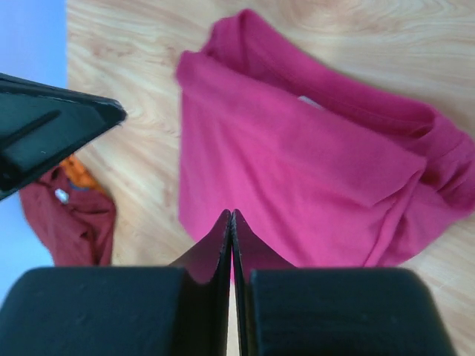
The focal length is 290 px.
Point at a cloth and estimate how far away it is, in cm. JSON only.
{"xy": [353, 178], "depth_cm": 18.1}
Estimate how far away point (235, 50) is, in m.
0.26
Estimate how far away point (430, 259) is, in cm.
20.5
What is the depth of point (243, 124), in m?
0.23
